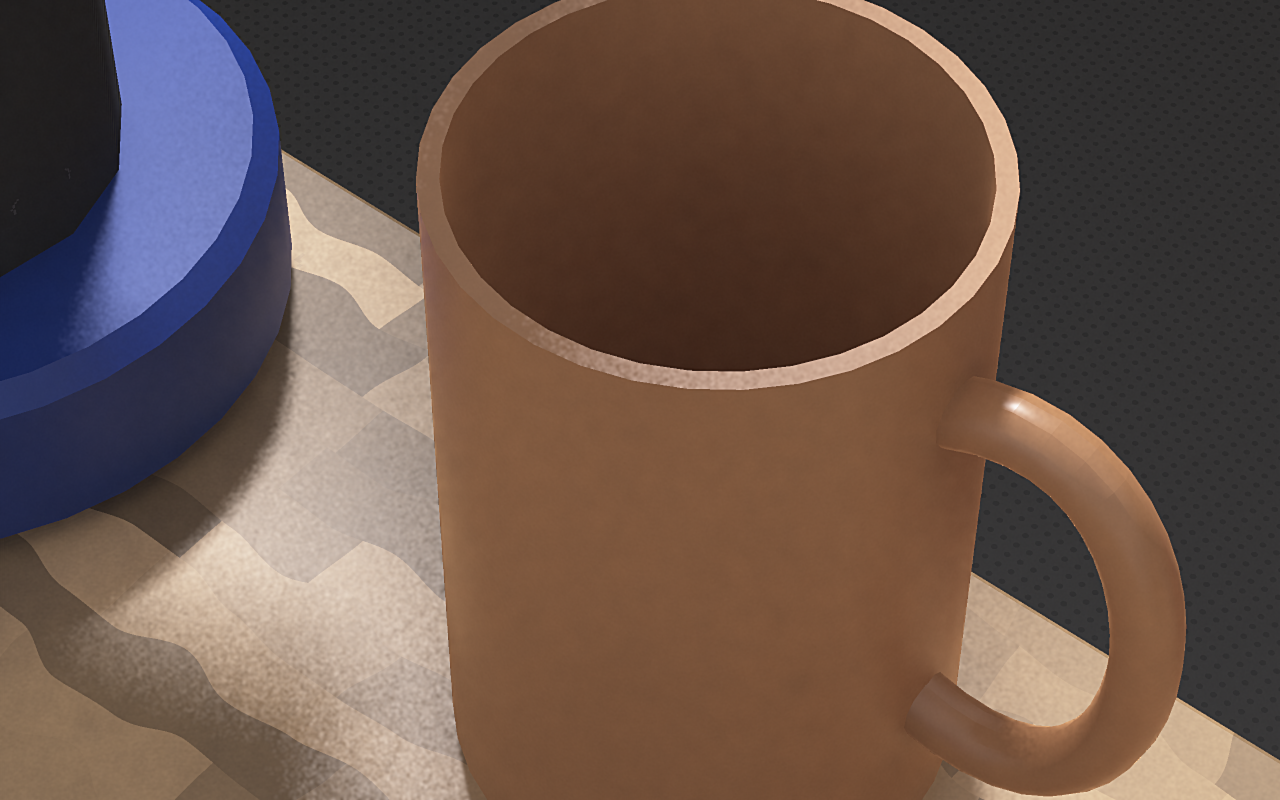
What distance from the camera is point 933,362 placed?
0.39m

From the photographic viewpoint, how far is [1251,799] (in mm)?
474

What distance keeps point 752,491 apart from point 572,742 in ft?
0.21

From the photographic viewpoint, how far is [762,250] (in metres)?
0.47

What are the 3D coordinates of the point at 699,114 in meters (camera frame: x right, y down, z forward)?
(0.008, -0.041, 0.446)

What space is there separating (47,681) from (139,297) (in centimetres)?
6.2

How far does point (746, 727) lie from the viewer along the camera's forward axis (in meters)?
0.43

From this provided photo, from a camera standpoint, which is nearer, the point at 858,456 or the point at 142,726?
the point at 858,456

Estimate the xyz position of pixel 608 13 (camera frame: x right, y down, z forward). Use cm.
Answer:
(-0.4, -5.3, 42.8)

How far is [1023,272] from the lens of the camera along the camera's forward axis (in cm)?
183.5

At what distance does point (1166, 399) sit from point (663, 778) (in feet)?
4.47

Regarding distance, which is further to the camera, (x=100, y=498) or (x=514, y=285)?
(x=100, y=498)

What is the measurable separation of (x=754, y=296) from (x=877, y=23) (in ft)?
0.20

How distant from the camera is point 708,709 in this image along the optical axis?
0.43m

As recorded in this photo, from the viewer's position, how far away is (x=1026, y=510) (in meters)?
1.71

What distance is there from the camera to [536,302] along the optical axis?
46.0 centimetres

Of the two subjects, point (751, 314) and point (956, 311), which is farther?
point (751, 314)

